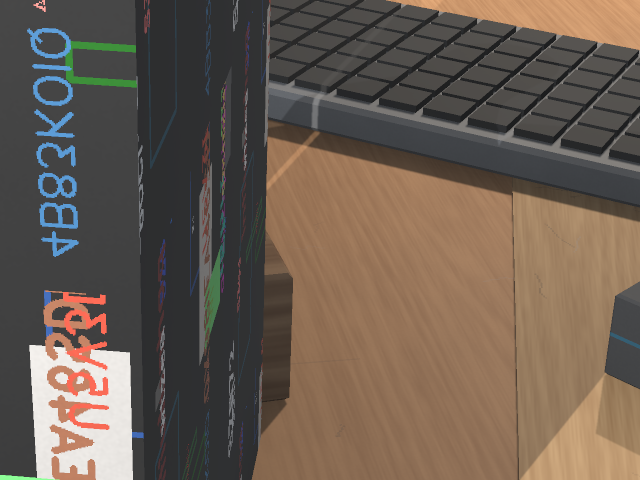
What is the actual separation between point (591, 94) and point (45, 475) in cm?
42.4

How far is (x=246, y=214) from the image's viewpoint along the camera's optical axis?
355 millimetres

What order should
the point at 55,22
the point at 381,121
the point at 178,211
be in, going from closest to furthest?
the point at 55,22, the point at 178,211, the point at 381,121

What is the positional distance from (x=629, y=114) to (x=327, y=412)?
8.85 inches

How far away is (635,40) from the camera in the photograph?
0.739 m

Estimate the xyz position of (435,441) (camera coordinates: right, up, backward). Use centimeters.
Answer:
(3.2, -5.7, -43.5)

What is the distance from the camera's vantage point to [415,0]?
30.71 inches

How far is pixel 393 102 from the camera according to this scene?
61.2 centimetres

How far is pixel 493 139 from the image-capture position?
0.589 metres

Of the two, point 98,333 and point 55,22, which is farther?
point 98,333

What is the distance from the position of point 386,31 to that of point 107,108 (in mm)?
481

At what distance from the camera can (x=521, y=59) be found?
0.658 metres

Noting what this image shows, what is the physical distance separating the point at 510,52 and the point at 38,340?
0.463 m

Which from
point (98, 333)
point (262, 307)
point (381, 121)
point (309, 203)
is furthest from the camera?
point (381, 121)

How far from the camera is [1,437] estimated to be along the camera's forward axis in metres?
0.238

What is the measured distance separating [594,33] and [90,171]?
22.11 inches

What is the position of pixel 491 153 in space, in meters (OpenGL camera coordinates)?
(0.065, 0.033, -0.589)

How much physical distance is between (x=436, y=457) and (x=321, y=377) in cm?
5.1

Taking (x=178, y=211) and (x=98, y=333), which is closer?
(x=98, y=333)

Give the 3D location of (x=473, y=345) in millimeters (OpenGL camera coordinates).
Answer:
(48, -33, -482)

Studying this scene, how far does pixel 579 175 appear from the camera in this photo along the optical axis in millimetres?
576

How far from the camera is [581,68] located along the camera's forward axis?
0.652m

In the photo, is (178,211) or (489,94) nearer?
(178,211)
